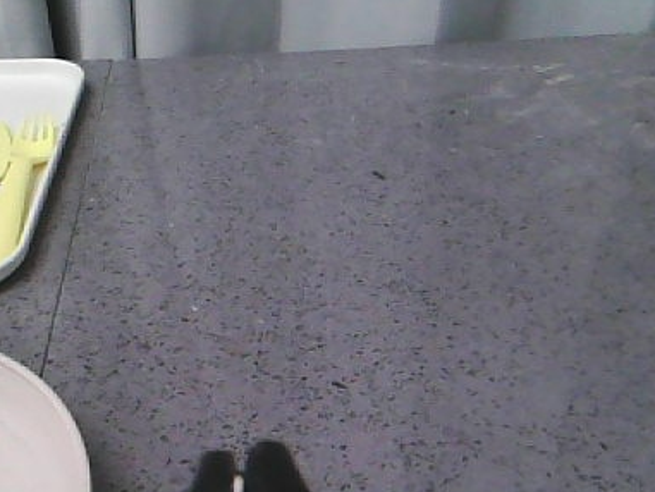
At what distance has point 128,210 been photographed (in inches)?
17.93

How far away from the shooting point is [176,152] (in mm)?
514

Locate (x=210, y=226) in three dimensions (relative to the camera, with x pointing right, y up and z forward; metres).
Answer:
(-0.062, 0.011, 0.447)

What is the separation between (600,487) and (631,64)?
1.350ft

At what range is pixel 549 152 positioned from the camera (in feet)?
1.733

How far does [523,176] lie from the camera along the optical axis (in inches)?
19.81

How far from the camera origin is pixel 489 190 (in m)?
0.489

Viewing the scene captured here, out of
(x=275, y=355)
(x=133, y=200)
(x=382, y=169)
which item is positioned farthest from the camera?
(x=382, y=169)

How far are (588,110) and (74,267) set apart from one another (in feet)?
1.153

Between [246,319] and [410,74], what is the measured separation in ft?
0.983

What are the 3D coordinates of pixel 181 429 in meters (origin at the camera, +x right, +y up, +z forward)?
(-0.057, -0.072, 0.326)

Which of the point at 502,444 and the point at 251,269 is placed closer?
the point at 502,444

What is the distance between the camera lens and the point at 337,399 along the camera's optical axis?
1.125 ft

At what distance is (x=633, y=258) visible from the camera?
0.436 metres

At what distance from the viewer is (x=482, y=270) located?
1.387 feet

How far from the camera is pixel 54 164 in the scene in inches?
18.55

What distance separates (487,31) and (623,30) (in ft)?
0.342

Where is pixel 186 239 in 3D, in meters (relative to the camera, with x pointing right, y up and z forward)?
(-0.073, 0.003, 0.436)

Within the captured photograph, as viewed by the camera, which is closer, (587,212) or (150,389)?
(150,389)

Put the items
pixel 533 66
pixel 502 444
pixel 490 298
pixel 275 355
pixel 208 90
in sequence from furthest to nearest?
pixel 533 66 → pixel 208 90 → pixel 490 298 → pixel 275 355 → pixel 502 444

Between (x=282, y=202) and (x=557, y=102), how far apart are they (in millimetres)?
222

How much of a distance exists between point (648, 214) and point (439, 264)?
0.125 meters

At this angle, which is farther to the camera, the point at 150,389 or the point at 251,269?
the point at 251,269
